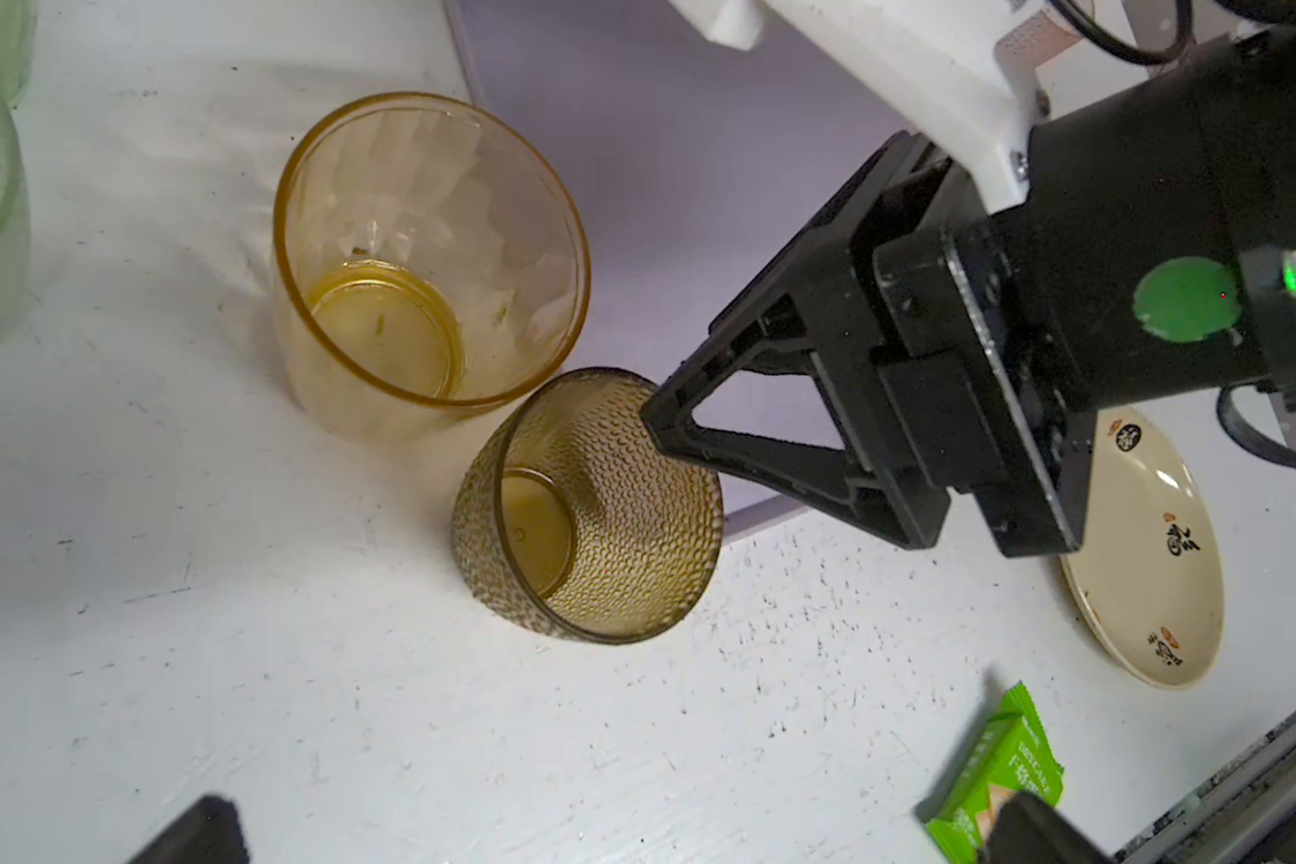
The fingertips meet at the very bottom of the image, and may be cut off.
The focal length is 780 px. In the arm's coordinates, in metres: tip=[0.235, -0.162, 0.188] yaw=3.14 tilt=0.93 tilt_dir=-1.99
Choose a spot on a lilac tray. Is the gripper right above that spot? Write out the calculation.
Lilac tray: pixel (643, 147)
Spot straight below the gripper: (329, 752)
Offset right in the picture ≈ 0.113 m
Offset up in the picture ≈ 0.238 m
Picture right, in the arm's axes = (cos(yaw), sin(yaw)) = (cos(3.14), sin(3.14)) = (-1.000, 0.002)
Picture up, in the arm's axes = (-sin(yaw), cos(yaw)) = (-0.002, -1.000)
Move = offset right · picture right + offset up · picture up = 0.113 · (-1.000, 0.002) + 0.238 · (-0.002, -1.000) = (-0.113, -0.238) m
New position = tip + move = (0.235, -0.162) + (-0.113, -0.238) = (0.122, -0.400) m
Distance to move = √((-0.113)² + (-0.238)²) = 0.263 m
Lined up (within 0.02 m)? 0.263 ≥ 0.02, so no
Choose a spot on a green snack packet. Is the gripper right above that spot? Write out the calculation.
Green snack packet: pixel (1012, 766)
Spot straight below the gripper: (329, 752)
Offset right in the picture ≈ 0.294 m
Offset up in the picture ≈ -0.016 m
Picture right, in the arm's axes = (cos(yaw), sin(yaw)) = (cos(3.14), sin(3.14)) = (-1.000, 0.002)
Picture up, in the arm's axes = (-sin(yaw), cos(yaw)) = (-0.002, -1.000)
Move = offset right · picture right + offset up · picture up = 0.294 · (-1.000, 0.002) + (-0.016) · (-0.002, -1.000) = (-0.294, 0.017) m
New position = tip + move = (0.235, -0.162) + (-0.294, 0.017) = (-0.059, -0.145) m
Distance to move = √((-0.294)² + 0.017²) = 0.294 m
Lined up (within 0.02 m)? 0.294 ≥ 0.02, so no
